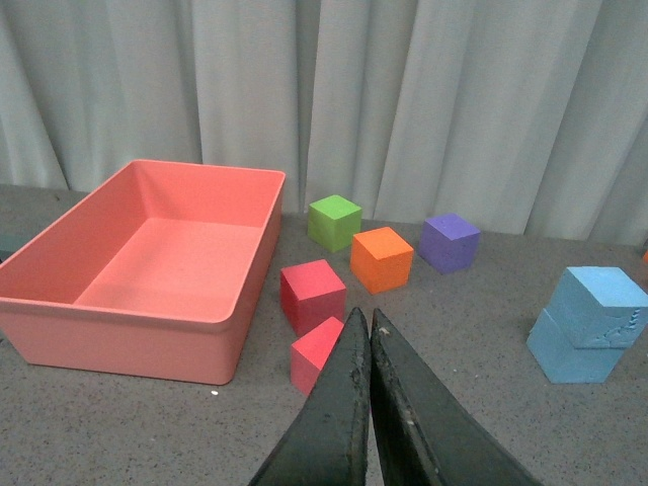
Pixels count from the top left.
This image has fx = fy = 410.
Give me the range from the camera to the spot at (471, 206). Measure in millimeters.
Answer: 703 millimeters
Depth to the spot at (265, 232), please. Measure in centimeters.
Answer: 49.4 centimeters
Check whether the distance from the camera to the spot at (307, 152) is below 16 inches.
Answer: No
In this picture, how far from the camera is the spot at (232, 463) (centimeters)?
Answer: 34.9 centimeters
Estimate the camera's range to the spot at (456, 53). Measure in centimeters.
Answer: 56.0 centimeters
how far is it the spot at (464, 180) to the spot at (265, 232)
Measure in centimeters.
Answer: 37.4 centimeters
